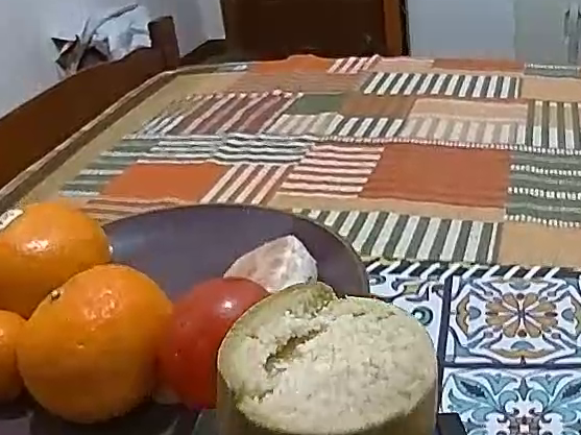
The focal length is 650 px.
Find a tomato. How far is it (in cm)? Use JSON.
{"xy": [212, 306], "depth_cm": 20.5}
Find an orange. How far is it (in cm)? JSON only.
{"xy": [90, 339], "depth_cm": 21.0}
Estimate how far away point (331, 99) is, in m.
1.121
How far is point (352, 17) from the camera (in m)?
2.641
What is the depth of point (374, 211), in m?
0.767
